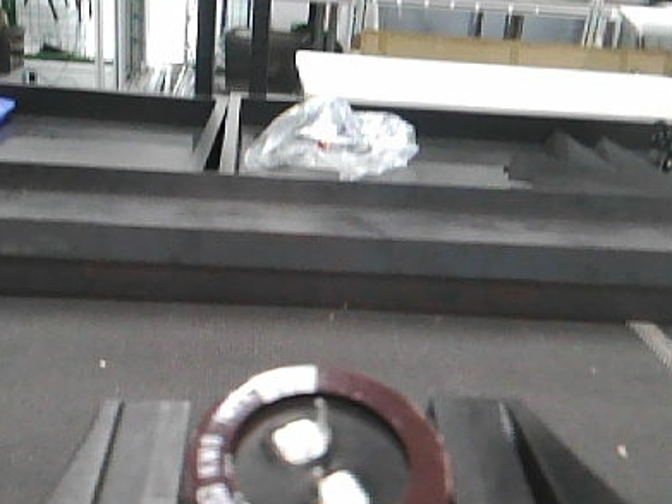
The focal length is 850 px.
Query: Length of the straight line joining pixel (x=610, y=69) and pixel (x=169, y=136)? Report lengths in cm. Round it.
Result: 219 cm
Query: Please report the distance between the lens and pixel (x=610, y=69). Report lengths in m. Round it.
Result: 3.26 m
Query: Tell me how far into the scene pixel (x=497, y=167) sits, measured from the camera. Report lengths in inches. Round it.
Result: 63 in
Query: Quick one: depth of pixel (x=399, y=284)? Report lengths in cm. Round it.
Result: 80 cm
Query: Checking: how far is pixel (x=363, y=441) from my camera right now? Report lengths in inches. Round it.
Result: 4 in
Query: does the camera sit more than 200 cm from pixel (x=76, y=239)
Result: no
